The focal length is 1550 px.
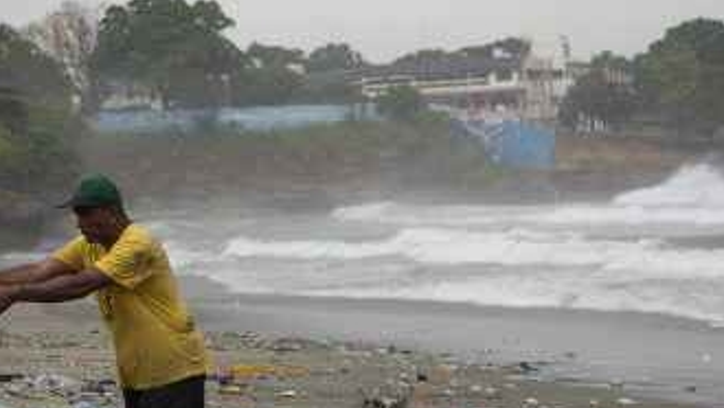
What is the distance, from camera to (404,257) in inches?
1351

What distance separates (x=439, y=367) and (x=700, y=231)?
2851 centimetres

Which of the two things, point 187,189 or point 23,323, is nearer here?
point 23,323

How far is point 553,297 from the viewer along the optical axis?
76.4 ft

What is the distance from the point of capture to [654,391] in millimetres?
13638

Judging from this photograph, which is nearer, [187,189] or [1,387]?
[1,387]

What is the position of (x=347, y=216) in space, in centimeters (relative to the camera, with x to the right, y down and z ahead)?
(-63, 53, 6762)

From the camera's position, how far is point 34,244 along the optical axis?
4829cm

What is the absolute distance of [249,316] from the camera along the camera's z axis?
73.5ft

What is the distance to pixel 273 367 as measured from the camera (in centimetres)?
1515

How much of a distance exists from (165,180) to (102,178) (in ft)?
241

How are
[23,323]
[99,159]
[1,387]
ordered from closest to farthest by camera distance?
[1,387] → [23,323] → [99,159]

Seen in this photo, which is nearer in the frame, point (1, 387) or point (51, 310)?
point (1, 387)

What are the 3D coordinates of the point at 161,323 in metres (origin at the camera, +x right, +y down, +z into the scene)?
(-0.84, 0.50, 6.44)

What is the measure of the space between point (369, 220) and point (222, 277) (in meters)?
31.9

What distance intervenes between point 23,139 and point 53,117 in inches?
390

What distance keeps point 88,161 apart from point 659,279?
5312 cm

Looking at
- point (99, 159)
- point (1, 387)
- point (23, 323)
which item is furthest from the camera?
point (99, 159)

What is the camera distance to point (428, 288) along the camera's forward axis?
26101 millimetres

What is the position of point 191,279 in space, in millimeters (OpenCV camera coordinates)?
(-3421, 1523, 31049)

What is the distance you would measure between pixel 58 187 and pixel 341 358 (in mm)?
47171

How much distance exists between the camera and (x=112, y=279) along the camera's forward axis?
6.16 meters

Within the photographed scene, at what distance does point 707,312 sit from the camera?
20.4 metres
